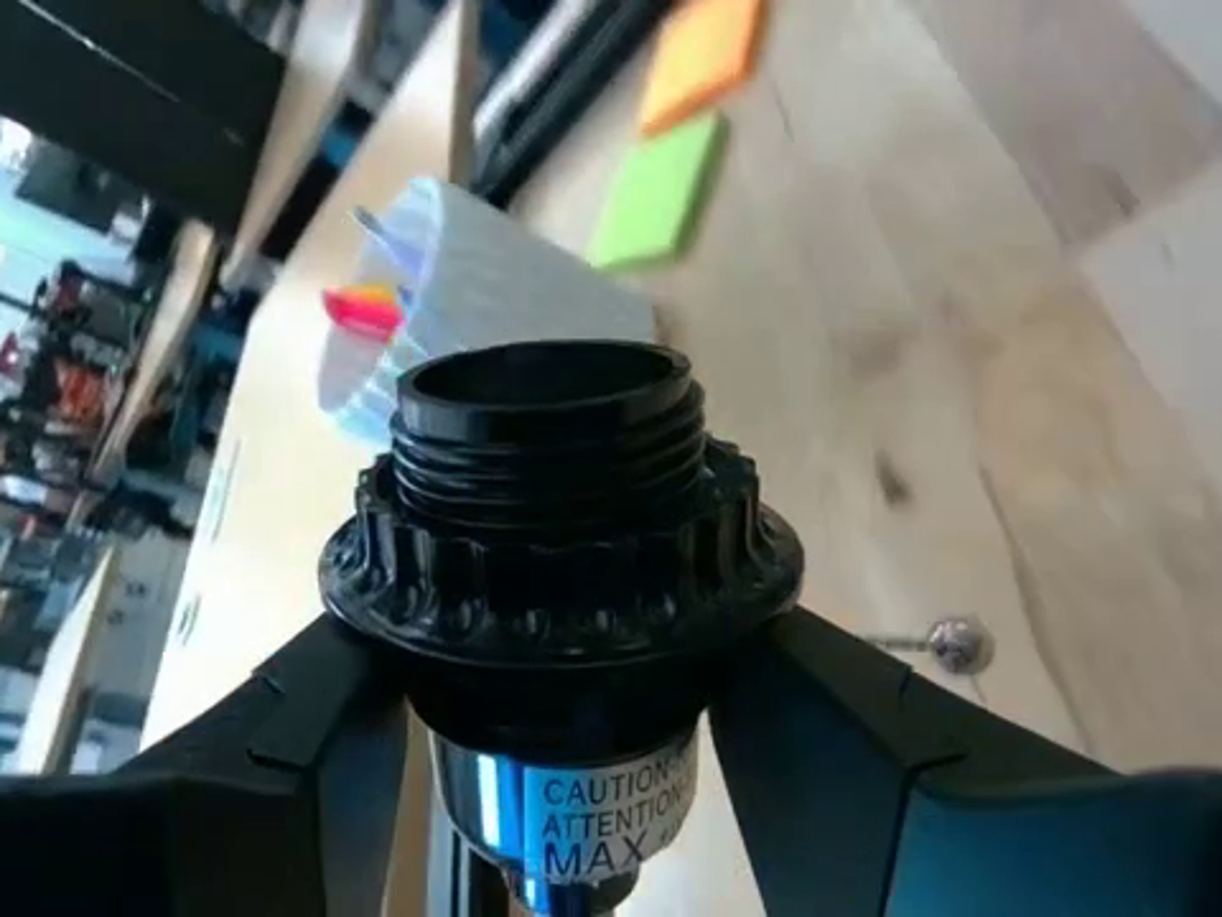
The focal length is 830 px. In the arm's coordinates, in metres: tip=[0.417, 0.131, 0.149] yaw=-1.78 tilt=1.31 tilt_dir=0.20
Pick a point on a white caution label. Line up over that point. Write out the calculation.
White caution label: pixel (604, 813)
Going straight down, the gripper lands at: (570, 609)
Gap right in the picture ~ 0.003 m
Gap up in the picture ~ -0.028 m
Picture right, in the arm's axes = (cos(yaw), sin(yaw)) = (cos(-1.78), sin(-1.78)) = (-0.208, -0.978)
Picture up, in the arm's axes = (-sin(yaw), cos(yaw)) = (0.978, -0.208)
Move = gap right * picture right + gap up * picture up = 0.003 * (-0.208, -0.978) + (-0.028) * (0.978, -0.208) = (-0.028, 0.003) m
Goal = tip + move = (0.417, 0.131) + (-0.028, 0.003) = (0.389, 0.134) m
Length of the move = sqrt((-0.028)**2 + 0.003**2) = 0.028 m
Lined up already (within 0.02 m)? 0.028 >= 0.02, so no
